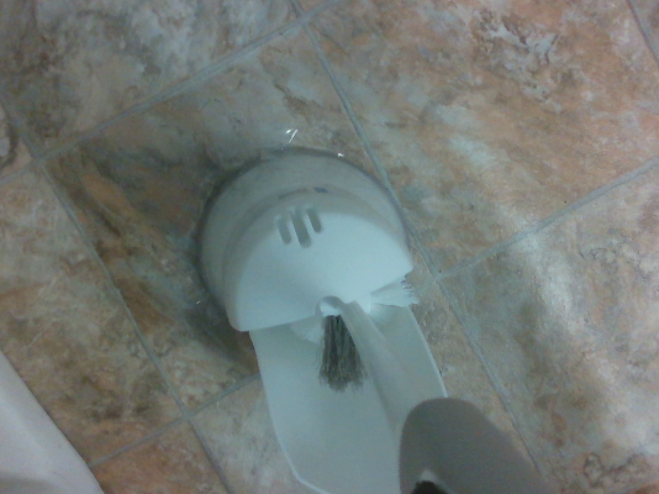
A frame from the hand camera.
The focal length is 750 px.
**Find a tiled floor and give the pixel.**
(501, 95)

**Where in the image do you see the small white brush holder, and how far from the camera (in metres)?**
(302, 243), 0.335 m

